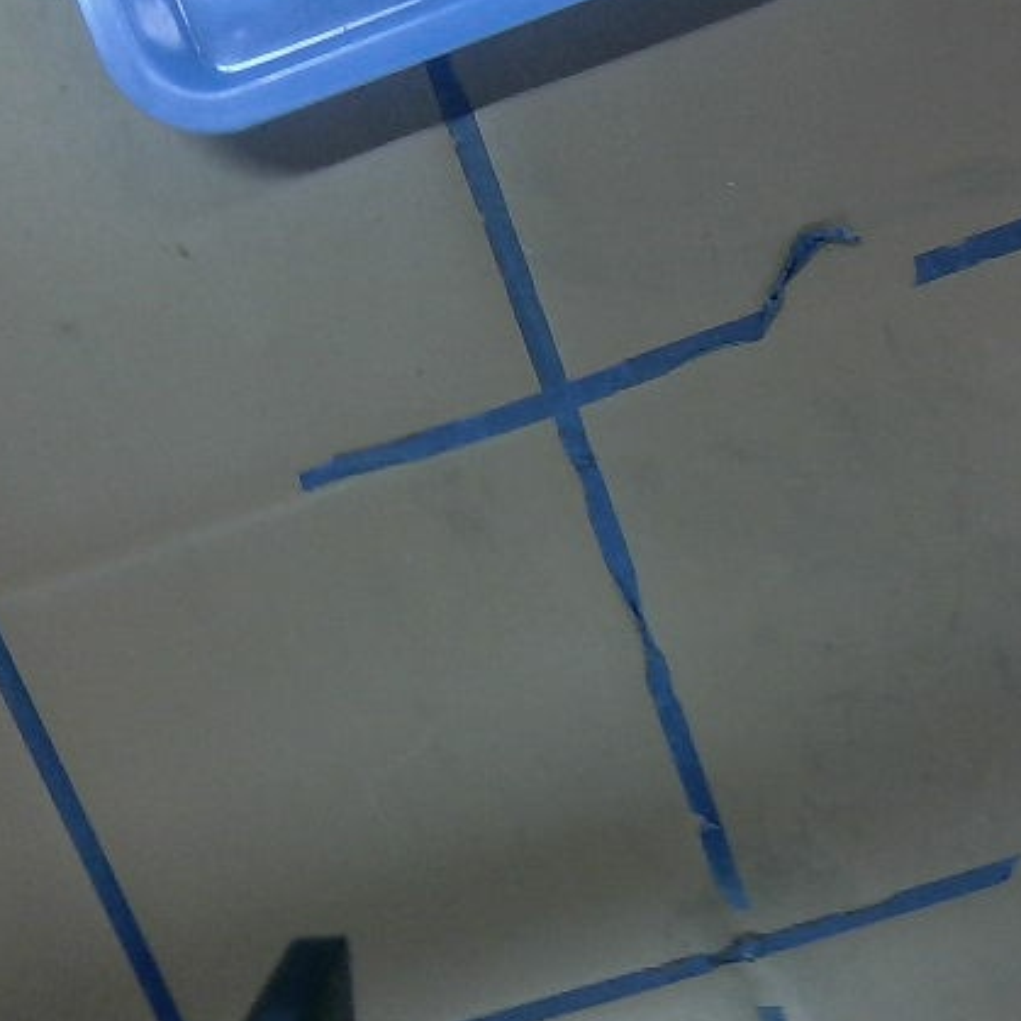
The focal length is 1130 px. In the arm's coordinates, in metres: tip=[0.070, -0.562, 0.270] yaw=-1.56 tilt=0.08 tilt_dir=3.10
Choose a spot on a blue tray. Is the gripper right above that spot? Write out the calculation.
Blue tray: at (208, 47)
Spot straight below the gripper: (643, 583)
Offset right in the picture ≈ -0.149 m
Offset up in the picture ≈ 0.194 m
Picture right, in the arm's axes = (cos(yaw), sin(yaw)) = (cos(-1.56), sin(-1.56)) = (0.011, -1.000)
Picture up, in the arm's axes = (-sin(yaw), cos(yaw)) = (1.000, 0.011)
Move = offset right * picture right + offset up * picture up = -0.149 * (0.011, -1.000) + 0.194 * (1.000, 0.011) = (0.192, 0.151) m
Goal = tip + move = (0.070, -0.562) + (0.192, 0.151) = (0.262, -0.411) m
Length of the move = sqrt(0.192^2 + 0.151^2) = 0.244 m
Lined up (within 0.02 m)? 0.244 >= 0.02, so no
